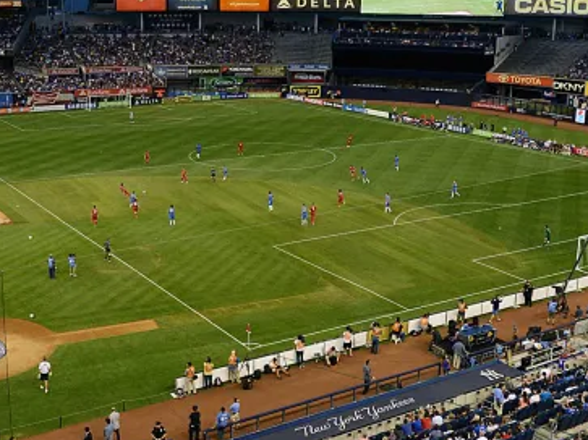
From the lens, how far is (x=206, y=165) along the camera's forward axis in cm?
6299

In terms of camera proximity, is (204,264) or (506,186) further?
(506,186)

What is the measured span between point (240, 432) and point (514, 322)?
13652 mm

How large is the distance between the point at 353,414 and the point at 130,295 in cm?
1473

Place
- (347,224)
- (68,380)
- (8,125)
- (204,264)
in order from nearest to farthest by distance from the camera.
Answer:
(68,380)
(204,264)
(347,224)
(8,125)

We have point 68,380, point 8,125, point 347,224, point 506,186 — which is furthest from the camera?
point 8,125

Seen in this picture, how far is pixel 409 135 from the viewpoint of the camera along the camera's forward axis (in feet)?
250

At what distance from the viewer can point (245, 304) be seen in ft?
121

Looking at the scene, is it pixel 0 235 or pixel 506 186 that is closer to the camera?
pixel 0 235

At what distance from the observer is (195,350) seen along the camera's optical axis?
106 feet

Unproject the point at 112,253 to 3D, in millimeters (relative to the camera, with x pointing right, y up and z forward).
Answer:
(-8414, -1535, 42561)

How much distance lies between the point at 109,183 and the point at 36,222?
977 cm

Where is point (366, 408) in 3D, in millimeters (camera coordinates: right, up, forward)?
(1983, -5153, 25505)

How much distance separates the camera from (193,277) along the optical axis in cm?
3970

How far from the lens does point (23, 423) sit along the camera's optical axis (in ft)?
88.2

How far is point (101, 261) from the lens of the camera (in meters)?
41.3

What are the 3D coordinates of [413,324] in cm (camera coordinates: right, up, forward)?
(445, -388, 3467)

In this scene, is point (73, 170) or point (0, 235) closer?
point (0, 235)

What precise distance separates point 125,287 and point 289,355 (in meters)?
9.76

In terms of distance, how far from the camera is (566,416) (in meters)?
23.5

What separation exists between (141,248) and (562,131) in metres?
47.1

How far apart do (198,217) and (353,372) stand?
20007 mm

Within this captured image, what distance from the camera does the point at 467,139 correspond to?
74.3 m
